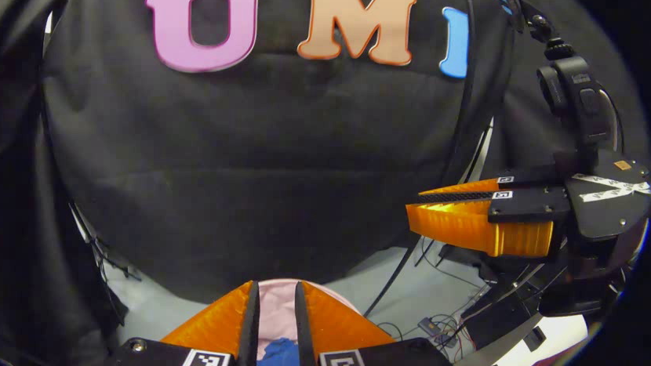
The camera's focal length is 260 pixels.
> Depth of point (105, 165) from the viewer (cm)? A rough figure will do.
Maybe 47 cm.
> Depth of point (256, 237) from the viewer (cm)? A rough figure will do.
Maybe 78 cm.
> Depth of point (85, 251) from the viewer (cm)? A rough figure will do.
Maybe 57 cm.
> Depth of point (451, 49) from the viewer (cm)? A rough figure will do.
Maybe 58 cm.
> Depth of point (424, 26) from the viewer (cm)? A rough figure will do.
Maybe 52 cm.
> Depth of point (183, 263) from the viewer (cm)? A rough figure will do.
Maybe 77 cm.
